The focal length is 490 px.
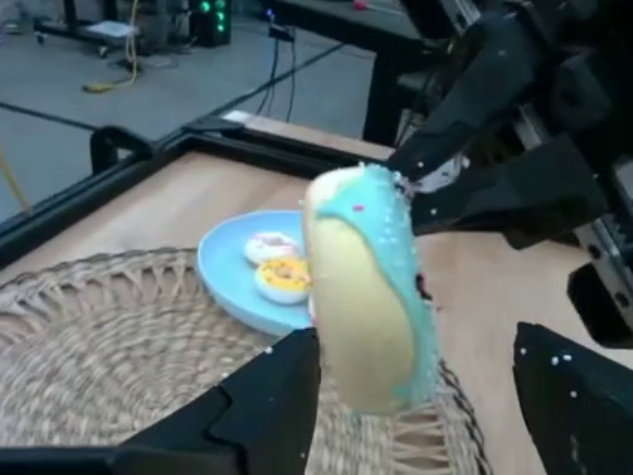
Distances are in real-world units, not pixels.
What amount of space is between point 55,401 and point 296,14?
878mm

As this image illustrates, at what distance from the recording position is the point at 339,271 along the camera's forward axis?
119 mm

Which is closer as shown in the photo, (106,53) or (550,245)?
(550,245)

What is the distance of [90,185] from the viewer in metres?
0.487

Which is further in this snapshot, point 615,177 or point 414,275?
point 615,177

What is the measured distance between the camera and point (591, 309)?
0.186 m

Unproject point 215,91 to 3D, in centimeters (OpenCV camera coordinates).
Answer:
(-67.8, -99.7, 343.7)

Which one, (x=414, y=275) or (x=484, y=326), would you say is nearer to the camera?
(x=414, y=275)

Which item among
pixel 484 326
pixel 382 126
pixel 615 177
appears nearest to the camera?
pixel 615 177

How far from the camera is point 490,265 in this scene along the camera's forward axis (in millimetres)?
480

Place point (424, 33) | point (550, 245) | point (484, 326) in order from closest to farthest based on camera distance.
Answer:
point (424, 33) < point (484, 326) < point (550, 245)

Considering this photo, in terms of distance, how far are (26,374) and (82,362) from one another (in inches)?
1.18

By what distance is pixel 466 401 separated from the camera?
12.59 inches

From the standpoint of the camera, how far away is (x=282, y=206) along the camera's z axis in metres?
0.528

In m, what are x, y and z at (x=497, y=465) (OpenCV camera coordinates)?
(0.112, 0.140, 0.282)

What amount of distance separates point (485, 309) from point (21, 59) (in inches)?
154.31

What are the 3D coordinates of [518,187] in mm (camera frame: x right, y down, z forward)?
(67, -17, 153)

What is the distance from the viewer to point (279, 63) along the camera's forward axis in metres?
4.250

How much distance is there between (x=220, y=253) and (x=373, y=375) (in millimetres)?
301

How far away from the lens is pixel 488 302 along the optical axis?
16.69 inches

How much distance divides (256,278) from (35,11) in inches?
171.99

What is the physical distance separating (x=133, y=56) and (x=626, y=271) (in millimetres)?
3995

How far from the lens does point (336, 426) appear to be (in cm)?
29.0
